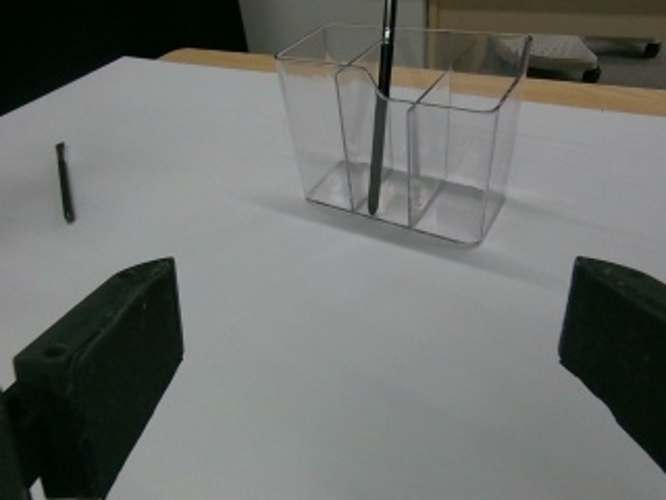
Q1. What depth does the camera see the holder located at (x=404, y=130) at in cm? Tell me briefly. (Use skip if it's out of view.)
A1. 23.7 centimeters, roughly.

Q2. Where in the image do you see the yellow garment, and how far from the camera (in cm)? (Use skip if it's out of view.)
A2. skip

Q3. Give me the range from the camera to pixel (x=517, y=317). Give it in cm. Answer in a sentence.
A3. I'd estimate 22.6 centimeters.

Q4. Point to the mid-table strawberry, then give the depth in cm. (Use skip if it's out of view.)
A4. skip

